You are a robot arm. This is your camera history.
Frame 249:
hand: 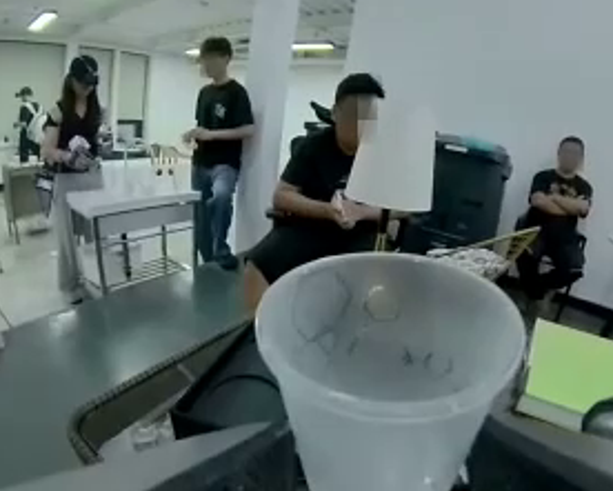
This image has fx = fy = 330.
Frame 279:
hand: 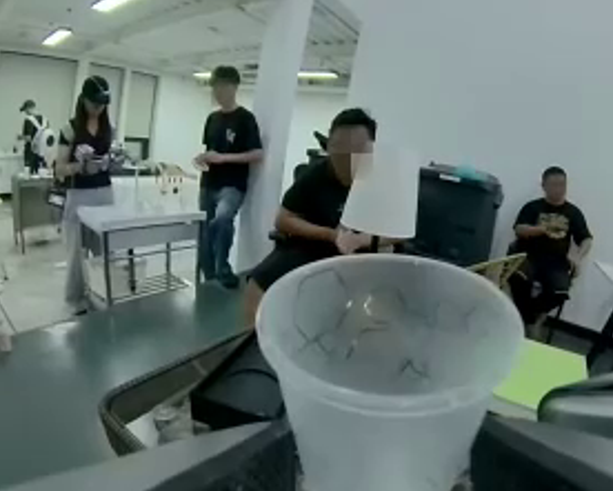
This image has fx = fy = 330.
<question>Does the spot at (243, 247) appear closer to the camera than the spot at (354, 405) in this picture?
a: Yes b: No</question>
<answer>b: No</answer>
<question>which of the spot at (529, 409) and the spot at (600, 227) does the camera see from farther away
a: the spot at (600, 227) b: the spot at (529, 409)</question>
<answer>a: the spot at (600, 227)</answer>
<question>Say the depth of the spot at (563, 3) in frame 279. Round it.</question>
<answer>6 feet</answer>
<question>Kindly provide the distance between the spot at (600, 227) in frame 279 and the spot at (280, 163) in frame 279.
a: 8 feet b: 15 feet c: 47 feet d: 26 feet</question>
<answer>a: 8 feet</answer>
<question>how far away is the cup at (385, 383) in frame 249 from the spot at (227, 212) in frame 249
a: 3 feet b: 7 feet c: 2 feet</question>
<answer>b: 7 feet</answer>
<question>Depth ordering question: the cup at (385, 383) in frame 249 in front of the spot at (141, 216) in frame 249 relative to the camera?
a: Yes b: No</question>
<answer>a: Yes</answer>
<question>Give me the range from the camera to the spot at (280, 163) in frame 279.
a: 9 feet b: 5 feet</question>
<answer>a: 9 feet</answer>
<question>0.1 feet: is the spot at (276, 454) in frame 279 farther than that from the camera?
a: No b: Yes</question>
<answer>b: Yes</answer>
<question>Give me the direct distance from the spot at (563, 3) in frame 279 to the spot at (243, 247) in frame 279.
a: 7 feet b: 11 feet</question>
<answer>b: 11 feet</answer>
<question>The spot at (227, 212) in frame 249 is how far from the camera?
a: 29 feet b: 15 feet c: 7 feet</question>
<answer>c: 7 feet</answer>
